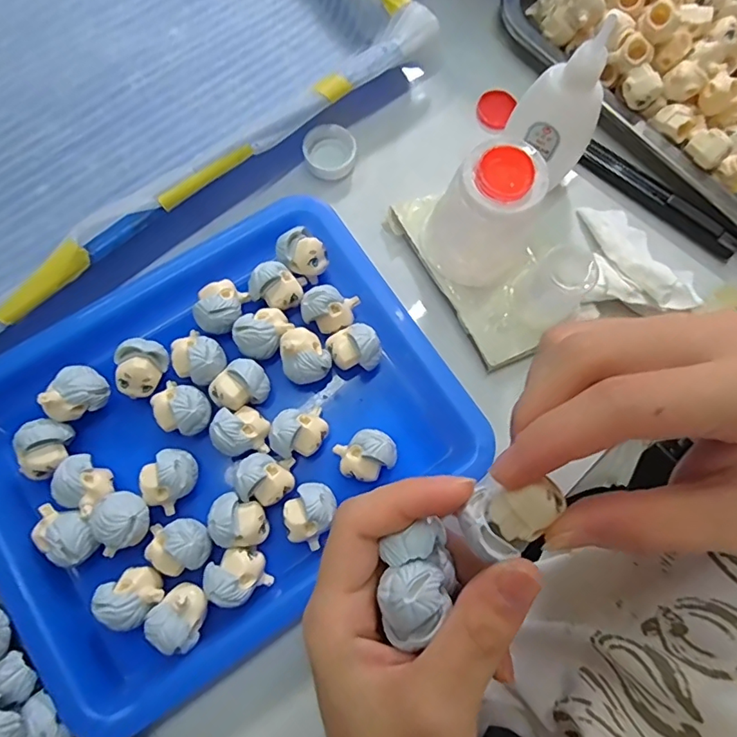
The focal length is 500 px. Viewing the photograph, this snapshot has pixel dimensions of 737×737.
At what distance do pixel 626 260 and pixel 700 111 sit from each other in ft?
0.368

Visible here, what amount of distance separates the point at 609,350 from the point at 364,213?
18.5 cm

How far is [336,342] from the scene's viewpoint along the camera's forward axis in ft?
0.830

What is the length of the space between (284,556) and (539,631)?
0.119 metres

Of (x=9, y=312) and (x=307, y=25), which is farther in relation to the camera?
(x=307, y=25)

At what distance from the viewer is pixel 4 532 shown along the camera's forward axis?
0.731ft

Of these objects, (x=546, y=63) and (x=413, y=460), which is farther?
(x=546, y=63)

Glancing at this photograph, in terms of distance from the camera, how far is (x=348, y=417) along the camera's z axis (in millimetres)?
261

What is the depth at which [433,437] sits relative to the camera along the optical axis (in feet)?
0.856

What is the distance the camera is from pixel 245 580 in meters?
0.222

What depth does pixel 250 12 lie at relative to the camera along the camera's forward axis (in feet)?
1.055

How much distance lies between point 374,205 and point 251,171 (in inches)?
2.85

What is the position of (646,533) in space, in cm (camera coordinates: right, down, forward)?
(8.1, 4.8, 14.7)

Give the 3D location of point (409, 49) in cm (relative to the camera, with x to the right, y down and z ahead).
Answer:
(2.4, -18.4, 29.0)

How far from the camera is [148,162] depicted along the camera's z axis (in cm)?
29.0

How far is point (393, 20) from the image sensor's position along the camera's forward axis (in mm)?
297

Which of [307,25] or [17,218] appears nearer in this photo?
[17,218]

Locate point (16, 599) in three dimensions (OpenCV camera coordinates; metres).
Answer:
(-0.151, 0.099, 0.216)

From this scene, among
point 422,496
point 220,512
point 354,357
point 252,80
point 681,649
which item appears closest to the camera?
point 422,496

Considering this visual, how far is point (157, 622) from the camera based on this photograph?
8.41 inches

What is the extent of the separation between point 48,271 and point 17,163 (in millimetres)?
96

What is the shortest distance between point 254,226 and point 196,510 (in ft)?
0.486

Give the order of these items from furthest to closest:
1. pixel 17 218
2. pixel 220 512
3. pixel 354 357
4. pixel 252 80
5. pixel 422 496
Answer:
pixel 252 80, pixel 17 218, pixel 354 357, pixel 220 512, pixel 422 496
